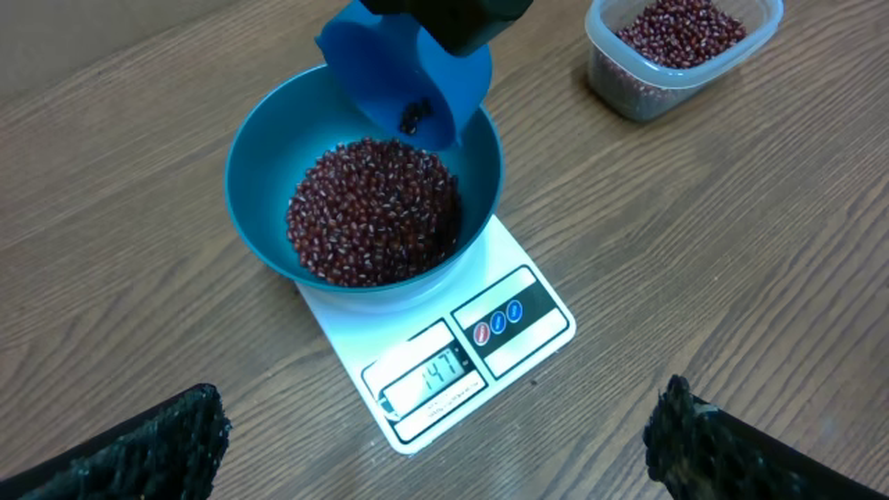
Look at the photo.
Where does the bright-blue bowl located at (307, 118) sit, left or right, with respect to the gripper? left
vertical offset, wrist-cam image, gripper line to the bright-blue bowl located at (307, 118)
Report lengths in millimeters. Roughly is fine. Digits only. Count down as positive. -16
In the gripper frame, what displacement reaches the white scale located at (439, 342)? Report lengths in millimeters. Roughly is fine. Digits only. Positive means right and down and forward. (-4, 120, 180)
